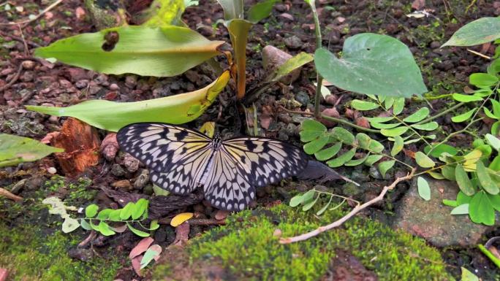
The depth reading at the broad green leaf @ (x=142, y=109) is 438 millimetres.
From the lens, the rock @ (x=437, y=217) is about 393 millimetres away.
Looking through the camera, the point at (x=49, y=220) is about 407 millimetres away.
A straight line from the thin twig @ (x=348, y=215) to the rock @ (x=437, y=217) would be 55 millimetres long.
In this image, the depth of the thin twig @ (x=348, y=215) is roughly 382 millimetres.
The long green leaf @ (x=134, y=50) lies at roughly 472 millimetres from the camera.
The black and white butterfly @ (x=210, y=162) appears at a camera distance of 408 millimetres.
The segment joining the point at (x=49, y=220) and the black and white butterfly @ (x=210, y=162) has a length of 105 millimetres.
